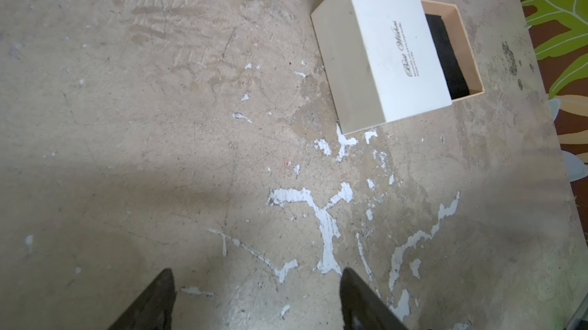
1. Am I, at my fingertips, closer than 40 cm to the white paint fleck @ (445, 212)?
yes
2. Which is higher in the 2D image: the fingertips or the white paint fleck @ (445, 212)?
the white paint fleck @ (445, 212)
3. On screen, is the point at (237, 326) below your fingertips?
yes
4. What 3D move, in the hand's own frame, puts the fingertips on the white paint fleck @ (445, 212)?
right 17.7 cm / down 6.4 cm / forward 11.4 cm
